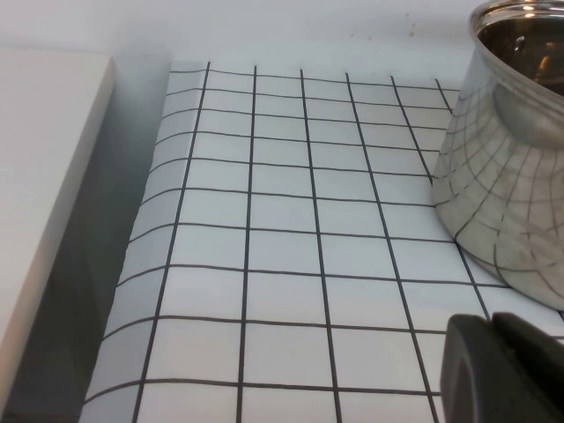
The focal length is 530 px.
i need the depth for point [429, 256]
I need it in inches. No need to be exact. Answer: approximately 14in
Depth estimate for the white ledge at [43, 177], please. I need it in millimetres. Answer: approximately 403mm
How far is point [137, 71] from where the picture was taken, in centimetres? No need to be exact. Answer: approximately 59cm
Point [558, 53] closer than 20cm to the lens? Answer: no
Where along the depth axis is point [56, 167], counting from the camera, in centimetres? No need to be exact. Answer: approximately 41cm
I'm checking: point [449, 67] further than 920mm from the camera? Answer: no
